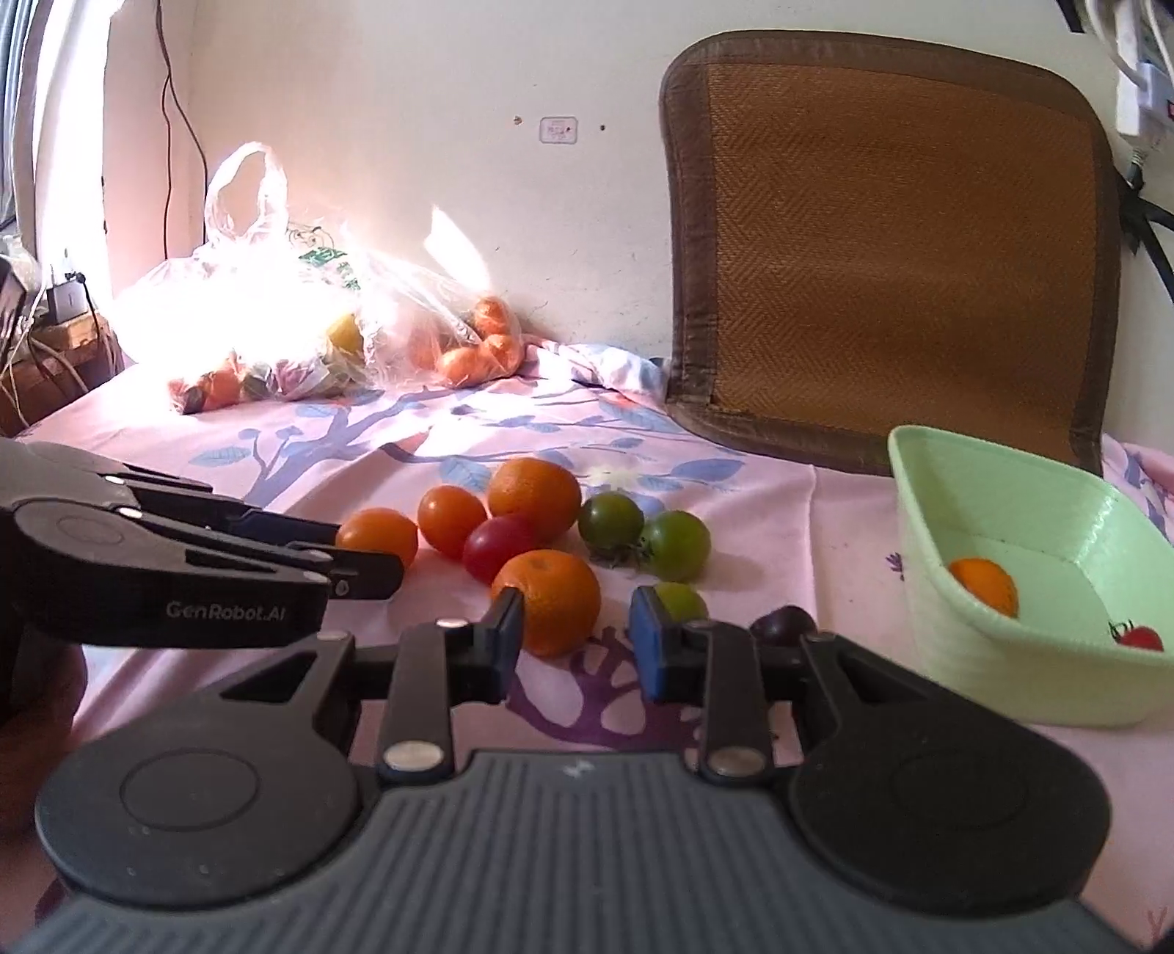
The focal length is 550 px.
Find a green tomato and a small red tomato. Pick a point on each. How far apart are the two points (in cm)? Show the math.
Green tomato: pixel (674, 541), depth ≈ 21.2 cm
Small red tomato: pixel (503, 538), depth ≈ 20.5 cm
Offset across the image ≈ 6.6 cm
Depth offset = 21.2 − 20.5 = 0.7 cm
Straight-line distance = √(offset across the image² + depth offset²) = √(6.6² + 0.7²) = 6.6 cm
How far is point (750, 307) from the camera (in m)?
0.40
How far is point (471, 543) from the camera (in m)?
0.21
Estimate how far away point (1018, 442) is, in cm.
32.8
